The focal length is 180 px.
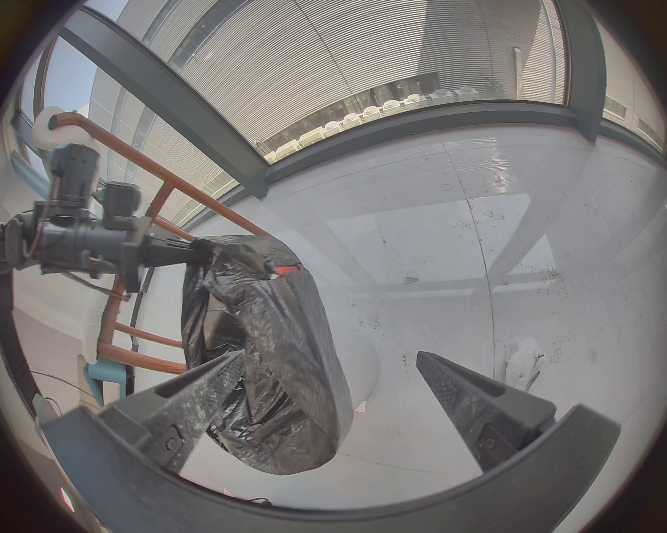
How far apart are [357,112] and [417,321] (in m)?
0.73

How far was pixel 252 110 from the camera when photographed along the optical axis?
540 millimetres

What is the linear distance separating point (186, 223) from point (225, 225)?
2.655 feet

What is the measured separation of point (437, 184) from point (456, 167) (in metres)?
0.09

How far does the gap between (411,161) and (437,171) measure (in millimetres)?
98

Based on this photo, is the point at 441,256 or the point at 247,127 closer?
the point at 441,256

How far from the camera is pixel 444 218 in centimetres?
38.1

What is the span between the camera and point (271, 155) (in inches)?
30.17

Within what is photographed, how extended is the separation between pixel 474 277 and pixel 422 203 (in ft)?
0.74

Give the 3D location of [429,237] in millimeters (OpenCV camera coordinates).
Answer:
(222, -70, 383)

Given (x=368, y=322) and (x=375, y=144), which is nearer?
(x=368, y=322)

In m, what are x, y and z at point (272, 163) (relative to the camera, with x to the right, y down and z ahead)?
(-0.314, -0.528, 0.812)

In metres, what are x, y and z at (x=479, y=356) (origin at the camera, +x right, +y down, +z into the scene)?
(0.266, 0.164, 0.252)

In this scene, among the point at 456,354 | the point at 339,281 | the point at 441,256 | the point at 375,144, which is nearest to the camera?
the point at 456,354

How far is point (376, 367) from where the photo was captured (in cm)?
33.4

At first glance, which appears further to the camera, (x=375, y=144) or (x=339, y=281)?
(x=375, y=144)

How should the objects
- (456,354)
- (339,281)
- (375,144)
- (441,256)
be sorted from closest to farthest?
(456,354) → (441,256) → (339,281) → (375,144)

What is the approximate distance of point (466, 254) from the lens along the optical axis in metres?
0.33

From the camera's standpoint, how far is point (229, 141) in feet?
1.99

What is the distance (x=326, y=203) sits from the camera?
58.7cm

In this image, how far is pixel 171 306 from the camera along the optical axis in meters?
0.96

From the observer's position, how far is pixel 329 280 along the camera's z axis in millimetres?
465

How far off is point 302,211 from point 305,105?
0.42 meters
